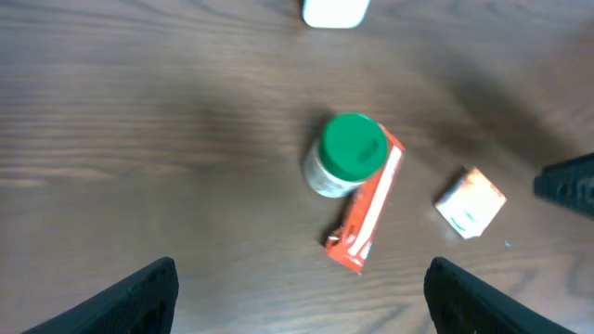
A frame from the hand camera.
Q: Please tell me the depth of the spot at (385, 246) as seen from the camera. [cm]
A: Its depth is about 34.5 centimeters.
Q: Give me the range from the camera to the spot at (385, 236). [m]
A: Close to 0.349 meters.
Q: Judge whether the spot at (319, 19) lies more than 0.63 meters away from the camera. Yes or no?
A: no
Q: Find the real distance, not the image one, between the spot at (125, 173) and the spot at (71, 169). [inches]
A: Looks like 1.9 inches.
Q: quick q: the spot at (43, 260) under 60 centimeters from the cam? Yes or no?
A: yes
